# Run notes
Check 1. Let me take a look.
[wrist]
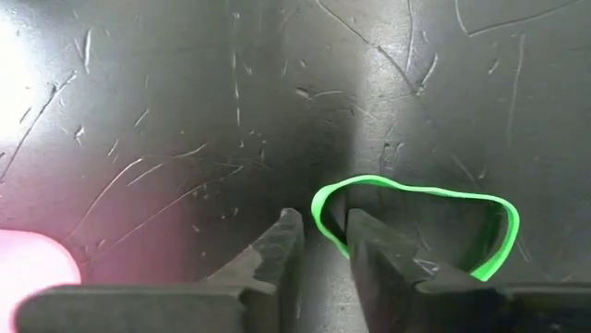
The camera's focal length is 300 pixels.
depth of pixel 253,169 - 10 cm.
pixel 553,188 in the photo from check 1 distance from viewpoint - 10 cm.
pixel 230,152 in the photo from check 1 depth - 10 cm.
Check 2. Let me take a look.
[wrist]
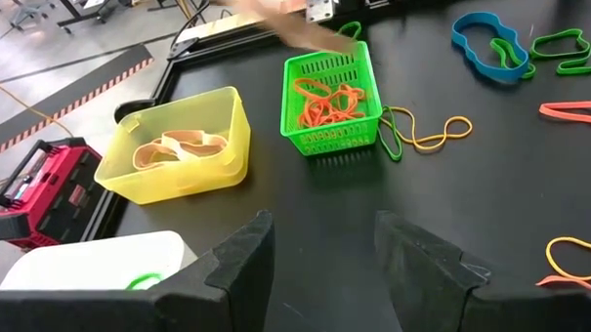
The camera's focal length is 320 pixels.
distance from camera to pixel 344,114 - 41 cm.
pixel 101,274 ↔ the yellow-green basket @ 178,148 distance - 18 cm.
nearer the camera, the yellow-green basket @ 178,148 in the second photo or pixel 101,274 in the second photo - Pixel 101,274 in the second photo.
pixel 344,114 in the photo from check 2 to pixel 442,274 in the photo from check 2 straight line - 36 cm.
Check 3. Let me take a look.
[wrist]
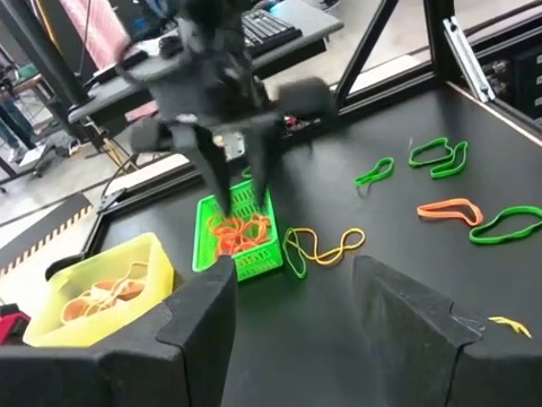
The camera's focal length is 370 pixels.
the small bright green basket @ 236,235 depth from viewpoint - 53 cm.
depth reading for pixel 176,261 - 57 cm.
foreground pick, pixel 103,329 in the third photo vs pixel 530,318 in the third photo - Pixel 530,318 in the third photo.
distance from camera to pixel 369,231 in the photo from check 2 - 32 cm.
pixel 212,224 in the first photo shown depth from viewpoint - 11 cm.
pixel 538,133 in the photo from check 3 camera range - 48 cm.
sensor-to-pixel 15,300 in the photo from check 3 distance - 234 cm.
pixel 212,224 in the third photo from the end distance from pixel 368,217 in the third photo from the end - 5 cm.
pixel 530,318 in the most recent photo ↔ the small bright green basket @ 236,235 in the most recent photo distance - 35 cm.
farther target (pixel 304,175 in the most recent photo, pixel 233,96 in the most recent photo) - Pixel 304,175 in the most recent photo.
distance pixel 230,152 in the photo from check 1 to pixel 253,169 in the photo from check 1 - 1 cm.
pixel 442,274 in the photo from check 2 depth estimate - 7 cm.
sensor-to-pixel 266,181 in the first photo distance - 10 cm.
